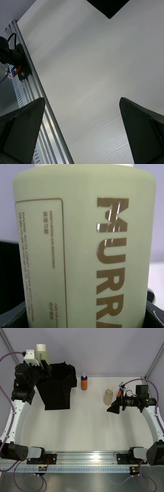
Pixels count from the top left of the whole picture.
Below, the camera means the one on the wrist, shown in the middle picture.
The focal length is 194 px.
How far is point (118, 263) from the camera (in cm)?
8.0
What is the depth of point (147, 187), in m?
0.079
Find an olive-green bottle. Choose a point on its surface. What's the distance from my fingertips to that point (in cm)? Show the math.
Where the fingertips would meet: at (88, 300), depth ≈ 14.9 cm
Olive-green bottle: at (85, 279), depth ≈ 7.7 cm
Ahead = object depth - fingertip depth = 7.7 - 14.9 = -7.2 cm
Right of the fingertips ≈ 0.0 cm
Down from the fingertips ≈ -1.8 cm
Straight-line distance = √(ahead² + right² + down²) = √((-7.2)² + 0.0² + (-1.8)²) = 7.4 cm
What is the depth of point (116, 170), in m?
0.069
